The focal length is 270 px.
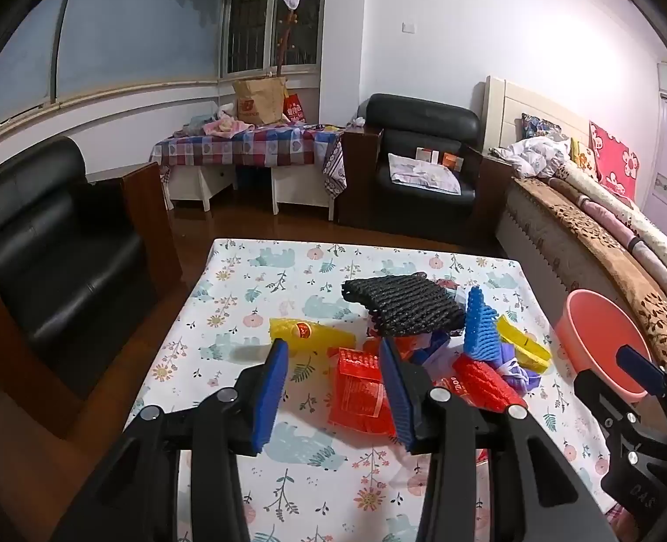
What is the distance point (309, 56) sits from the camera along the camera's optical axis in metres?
1.62

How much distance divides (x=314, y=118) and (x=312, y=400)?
2.08 m

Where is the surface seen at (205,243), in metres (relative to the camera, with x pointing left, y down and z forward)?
(0.695, -0.149, 1.343)

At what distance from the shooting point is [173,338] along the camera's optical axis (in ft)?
0.82

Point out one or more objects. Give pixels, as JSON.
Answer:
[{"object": "bed", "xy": [592, 226]}]

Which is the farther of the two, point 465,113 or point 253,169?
point 253,169

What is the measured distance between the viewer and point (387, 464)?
170 millimetres

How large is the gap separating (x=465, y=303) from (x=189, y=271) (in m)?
1.22

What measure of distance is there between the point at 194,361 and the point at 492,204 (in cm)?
146.9

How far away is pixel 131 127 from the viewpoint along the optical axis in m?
1.14

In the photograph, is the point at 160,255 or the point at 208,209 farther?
the point at 208,209

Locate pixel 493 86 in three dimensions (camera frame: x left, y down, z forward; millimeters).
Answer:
(-1104, -1288, 1290)

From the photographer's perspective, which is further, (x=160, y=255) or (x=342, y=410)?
(x=160, y=255)

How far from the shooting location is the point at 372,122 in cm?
158.8

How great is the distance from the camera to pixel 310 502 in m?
0.14

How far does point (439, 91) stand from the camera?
1.52m

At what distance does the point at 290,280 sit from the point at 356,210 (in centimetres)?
114.4

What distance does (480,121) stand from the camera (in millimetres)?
1495
